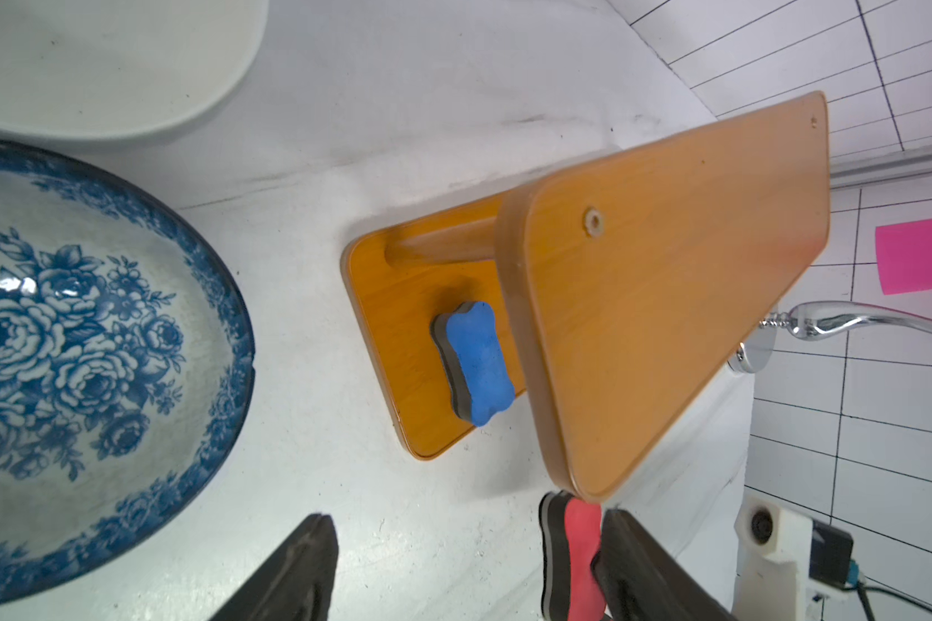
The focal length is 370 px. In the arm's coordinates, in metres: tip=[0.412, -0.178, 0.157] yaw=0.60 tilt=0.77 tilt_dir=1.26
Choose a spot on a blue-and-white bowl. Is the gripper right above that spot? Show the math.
Blue-and-white bowl: pixel (50, 354)
Where the gripper would land: (306, 409)
Error right in the picture ≈ -0.093 m
Error up in the picture ≈ 0.036 m
Picture right, in the arm's axes = (cos(yaw), sin(yaw)) = (cos(0.60), sin(0.60)) = (0.825, 0.565)
Picture up, in the arm's axes = (-sin(yaw), cos(yaw)) = (-0.565, 0.825)
Move = error right × picture right + error up × picture up = -0.093 × (0.825, 0.565) + 0.036 × (-0.565, 0.825) = (-0.097, -0.023) m
Target = tip + move = (0.412, -0.178) + (-0.097, -0.023) = (0.315, -0.201) m
Distance to move = √((-0.097)² + (-0.023)²) = 0.100 m
Lined up (within 0.02 m)? 0.100 ≥ 0.02, so no
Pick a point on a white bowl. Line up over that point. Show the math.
White bowl: pixel (78, 55)
Where the gripper would land: (306, 409)
Error right in the picture ≈ -0.083 m
Error up in the picture ≈ 0.144 m
Picture right, in the arm's axes = (cos(yaw), sin(yaw)) = (cos(0.60), sin(0.60)) = (0.825, 0.565)
Picture up, in the arm's axes = (-sin(yaw), cos(yaw)) = (-0.565, 0.825)
Move = error right × picture right + error up × picture up = -0.083 × (0.825, 0.565) + 0.144 × (-0.565, 0.825) = (-0.150, 0.072) m
Target = tip + move = (0.412, -0.178) + (-0.150, 0.072) = (0.262, -0.106) m
Distance to move = √((-0.150)² + 0.072²) = 0.166 m
Lined up to begin with (within 0.02 m)? 0.166 ≥ 0.02, so no
